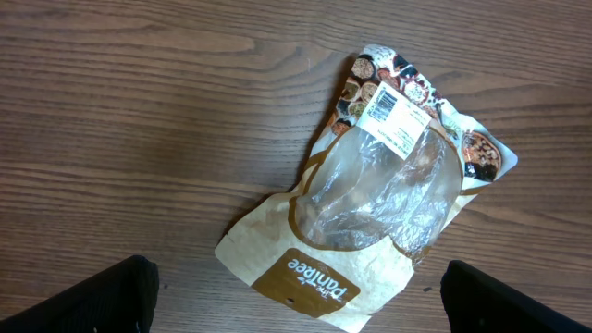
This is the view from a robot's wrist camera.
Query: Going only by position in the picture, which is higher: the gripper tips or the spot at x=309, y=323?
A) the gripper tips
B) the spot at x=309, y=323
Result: A)
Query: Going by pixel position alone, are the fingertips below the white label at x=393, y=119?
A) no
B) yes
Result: B)
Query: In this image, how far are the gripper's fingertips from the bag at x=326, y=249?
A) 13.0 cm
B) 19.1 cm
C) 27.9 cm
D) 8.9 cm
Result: A)
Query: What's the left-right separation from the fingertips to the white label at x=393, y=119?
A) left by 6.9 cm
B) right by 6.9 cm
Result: B)
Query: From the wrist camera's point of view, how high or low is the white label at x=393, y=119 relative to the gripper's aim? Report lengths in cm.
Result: up by 0.8 cm
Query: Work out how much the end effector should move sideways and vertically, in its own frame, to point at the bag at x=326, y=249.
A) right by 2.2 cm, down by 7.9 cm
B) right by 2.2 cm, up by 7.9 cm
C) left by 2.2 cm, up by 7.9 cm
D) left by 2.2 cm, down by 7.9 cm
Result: A)
